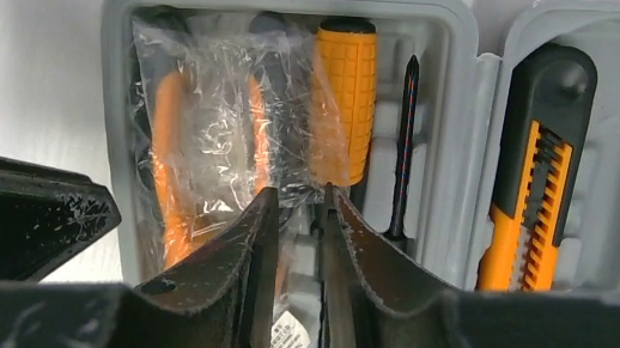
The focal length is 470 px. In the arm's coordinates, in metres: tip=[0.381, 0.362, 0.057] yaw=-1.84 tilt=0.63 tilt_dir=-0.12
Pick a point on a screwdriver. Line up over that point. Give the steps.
Screwdriver: pixel (345, 97)
Going straight down, the gripper lands at: (304, 187)
Gap right in the image ≈ 0.012 m
Gap up in the image ≈ 0.030 m
Image right, in the arm's axes = (cos(yaw), sin(yaw)) = (cos(-1.84), sin(-1.84)) = (-0.266, -0.964)
Image up, in the arm's axes = (-sin(yaw), cos(yaw)) = (0.964, -0.266)
Move = gap right × image right + gap up × image up = 0.012 × (-0.266, -0.964) + 0.030 × (0.964, -0.266) = (0.026, -0.020) m
New position = tip + move = (0.381, 0.362) + (0.026, -0.020) = (0.407, 0.342) m
Length of the move = √(0.026² + (-0.020)²) = 0.033 m
Already lined up (within 0.02 m)? 0.033 ≥ 0.02, so no
